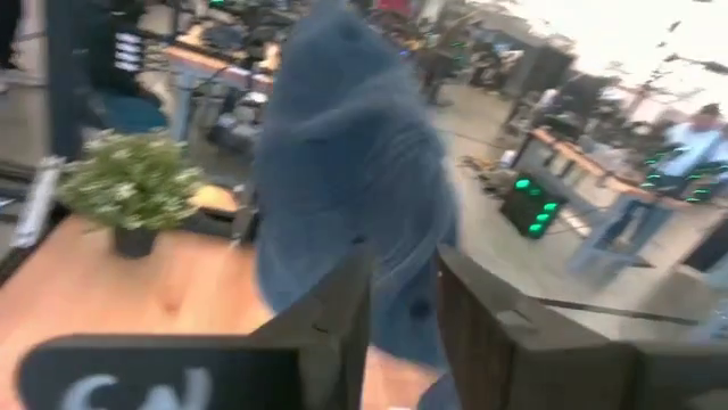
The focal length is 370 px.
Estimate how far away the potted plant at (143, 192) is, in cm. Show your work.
True size ~ 17.6 cm
Opposite edges: (87, 143), (178, 224)
Apparent size = sqrt((178 - 87)**2 + (224 - 143)**2) = 122 px
Distance from the camera = focal length * true size / apparent size = 370 * 17.6 / 122 = 53.4 cm
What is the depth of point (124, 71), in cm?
183.4
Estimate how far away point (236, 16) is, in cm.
207.5
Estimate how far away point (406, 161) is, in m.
0.165
